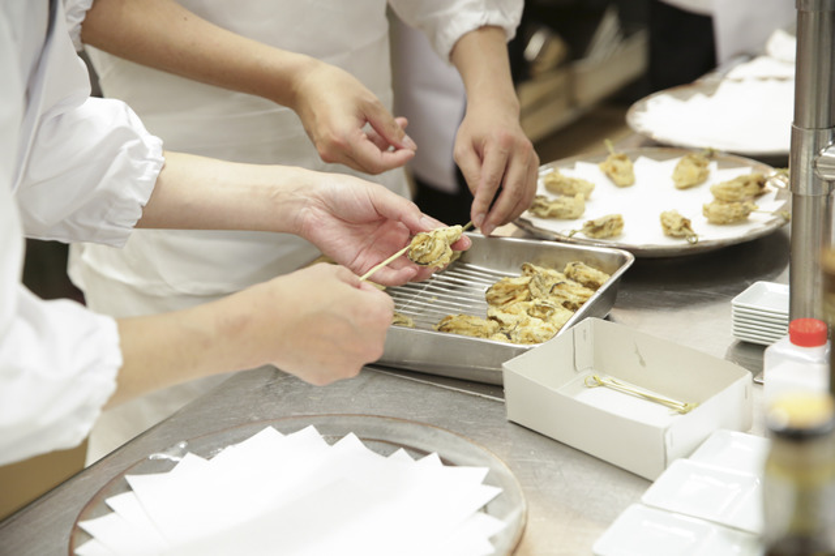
Along its longest axis, how long is the white cardboard box seen at <620, 413> in metres? A rough figure will do.
0.2 meters.
Okay, and how long is the platter of food seen at <659, 200> in metres? A rough figure will do.
0.3 meters.
What length does the small white dish seen at <709, 495> have in metres? A rough figure will do.
0.1 meters.
Can you tell whether the plastic squeeze bottle seen at <797, 362> is broader than 0.089 meters? Reply YES or NO.
NO.
